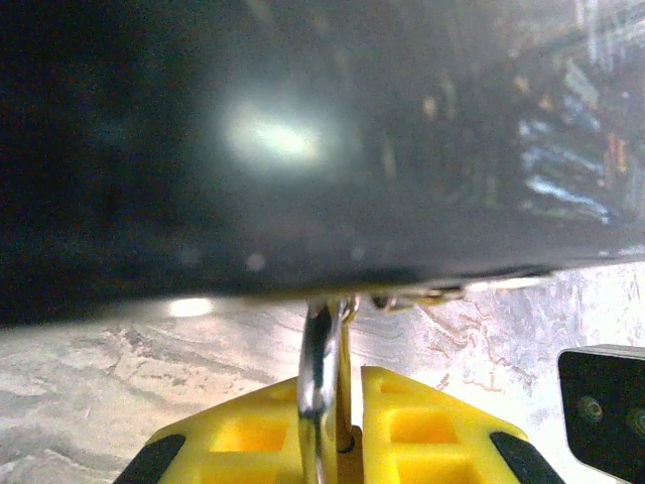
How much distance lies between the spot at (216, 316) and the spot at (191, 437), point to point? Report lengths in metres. Roughly 0.045m
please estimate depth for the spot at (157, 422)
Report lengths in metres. Roughly 0.094m
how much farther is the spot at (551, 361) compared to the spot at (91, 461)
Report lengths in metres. Roughly 0.183m
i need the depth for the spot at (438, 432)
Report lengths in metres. Roughly 0.064m
